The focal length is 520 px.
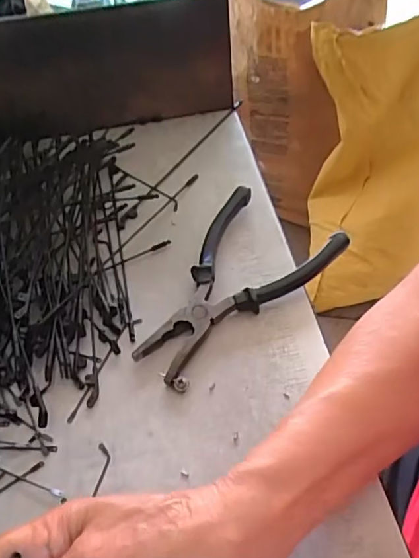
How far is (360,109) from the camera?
1.002 m

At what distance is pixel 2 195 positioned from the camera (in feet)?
1.400

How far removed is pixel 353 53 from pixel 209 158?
52.4 centimetres

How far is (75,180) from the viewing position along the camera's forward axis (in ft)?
1.436

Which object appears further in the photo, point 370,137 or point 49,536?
point 370,137

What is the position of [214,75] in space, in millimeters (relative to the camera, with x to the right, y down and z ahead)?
(5, -204, 530)

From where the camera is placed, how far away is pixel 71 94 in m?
0.498

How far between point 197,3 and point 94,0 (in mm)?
1449

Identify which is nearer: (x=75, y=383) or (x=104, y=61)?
(x=75, y=383)

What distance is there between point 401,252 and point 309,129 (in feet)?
1.173

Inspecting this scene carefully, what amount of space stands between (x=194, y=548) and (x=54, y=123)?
42.8 centimetres

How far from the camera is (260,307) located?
386mm

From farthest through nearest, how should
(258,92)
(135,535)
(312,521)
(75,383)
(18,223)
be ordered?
(258,92) > (18,223) > (75,383) > (312,521) > (135,535)

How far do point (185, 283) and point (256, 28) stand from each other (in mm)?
781

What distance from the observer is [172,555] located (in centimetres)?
21.0

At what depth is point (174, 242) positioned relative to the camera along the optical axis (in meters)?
0.431

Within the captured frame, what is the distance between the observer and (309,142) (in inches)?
49.12

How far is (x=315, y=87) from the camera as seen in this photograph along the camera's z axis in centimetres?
114.9

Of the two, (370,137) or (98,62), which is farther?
(370,137)

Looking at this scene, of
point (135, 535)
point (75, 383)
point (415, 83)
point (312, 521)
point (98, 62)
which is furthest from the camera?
point (415, 83)

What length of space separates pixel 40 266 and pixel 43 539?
0.220 metres

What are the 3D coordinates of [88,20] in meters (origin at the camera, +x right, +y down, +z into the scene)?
(-0.104, -0.223, 0.462)

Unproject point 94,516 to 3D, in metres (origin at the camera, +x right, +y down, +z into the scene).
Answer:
(-0.049, 0.102, 0.224)
